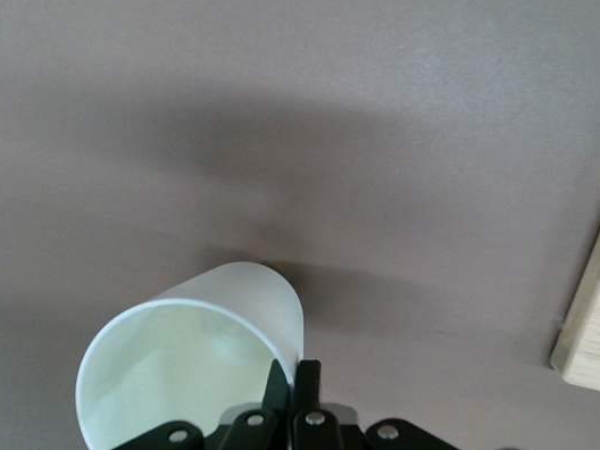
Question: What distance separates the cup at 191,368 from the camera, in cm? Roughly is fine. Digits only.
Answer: 20

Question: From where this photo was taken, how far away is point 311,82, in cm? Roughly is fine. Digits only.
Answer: 20

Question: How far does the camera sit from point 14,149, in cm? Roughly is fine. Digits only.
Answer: 22

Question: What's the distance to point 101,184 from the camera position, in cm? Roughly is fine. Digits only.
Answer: 22

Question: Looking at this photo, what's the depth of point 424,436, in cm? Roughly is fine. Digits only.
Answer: 11

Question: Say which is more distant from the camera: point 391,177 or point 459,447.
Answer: point 459,447

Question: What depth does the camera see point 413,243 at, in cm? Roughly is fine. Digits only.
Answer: 21

